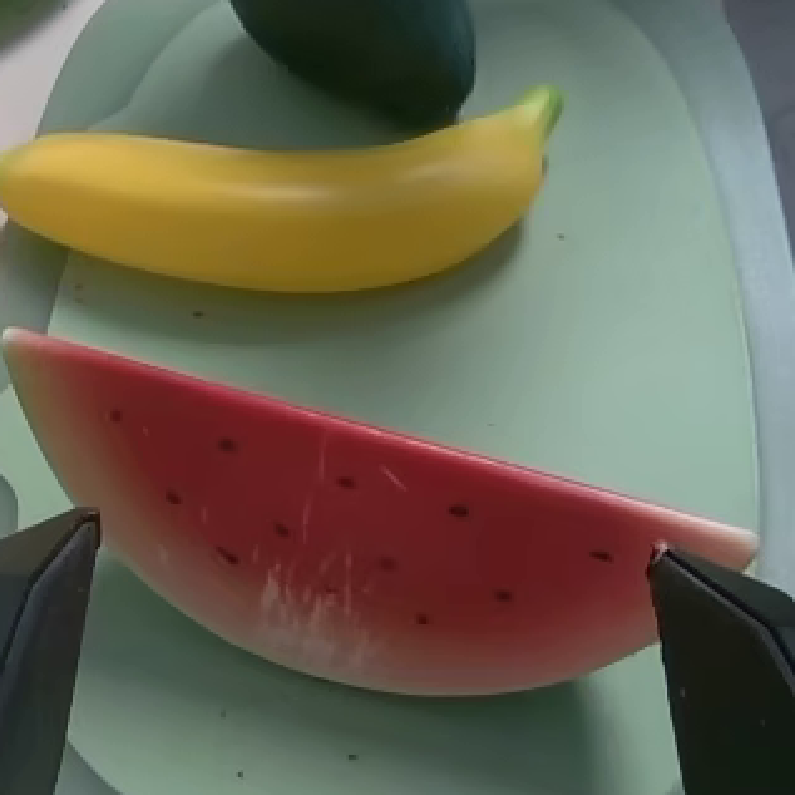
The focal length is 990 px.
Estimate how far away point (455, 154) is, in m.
0.260
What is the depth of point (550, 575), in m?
0.164
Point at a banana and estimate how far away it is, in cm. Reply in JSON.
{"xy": [196, 211], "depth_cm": 25.8}
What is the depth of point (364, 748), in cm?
19.8
